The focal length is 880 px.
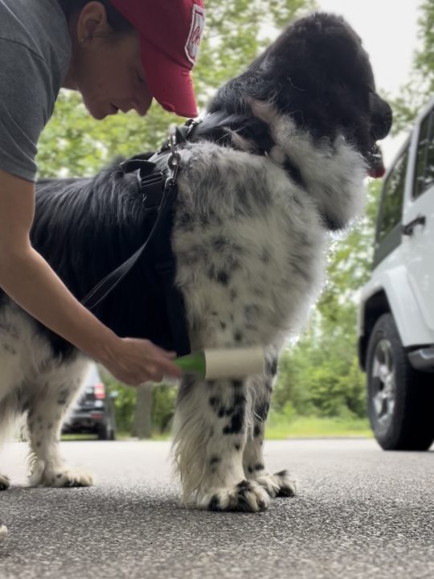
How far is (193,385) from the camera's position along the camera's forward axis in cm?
302

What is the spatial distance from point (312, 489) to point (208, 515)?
0.97 m

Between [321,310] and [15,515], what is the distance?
21329 millimetres

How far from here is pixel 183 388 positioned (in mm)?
3045

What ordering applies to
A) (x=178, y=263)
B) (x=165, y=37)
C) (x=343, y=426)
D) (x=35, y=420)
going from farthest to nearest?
(x=343, y=426) → (x=35, y=420) → (x=178, y=263) → (x=165, y=37)

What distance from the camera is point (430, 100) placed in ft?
19.5

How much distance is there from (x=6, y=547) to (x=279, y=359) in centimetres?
167

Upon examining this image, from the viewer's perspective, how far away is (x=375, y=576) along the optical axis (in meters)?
1.67

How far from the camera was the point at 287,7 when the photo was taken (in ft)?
58.5

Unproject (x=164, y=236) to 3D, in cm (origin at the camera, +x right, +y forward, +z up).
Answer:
(-18, 302, 18)

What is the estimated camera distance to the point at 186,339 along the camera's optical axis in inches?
119

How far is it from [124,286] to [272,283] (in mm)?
524

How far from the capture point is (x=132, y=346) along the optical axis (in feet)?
7.29

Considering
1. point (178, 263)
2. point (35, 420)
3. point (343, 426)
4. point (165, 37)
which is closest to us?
point (165, 37)

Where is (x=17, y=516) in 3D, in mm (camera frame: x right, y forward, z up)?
(-610, 2691, -693)

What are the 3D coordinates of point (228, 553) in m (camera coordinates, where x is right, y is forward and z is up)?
(0.03, 1.95, -0.59)

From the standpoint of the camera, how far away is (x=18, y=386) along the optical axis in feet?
11.3

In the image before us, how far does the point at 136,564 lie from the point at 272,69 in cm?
201

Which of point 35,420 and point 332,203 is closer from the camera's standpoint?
point 332,203

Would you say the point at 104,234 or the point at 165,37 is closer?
the point at 165,37

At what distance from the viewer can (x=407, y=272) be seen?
5754 mm

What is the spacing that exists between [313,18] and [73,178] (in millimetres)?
1183
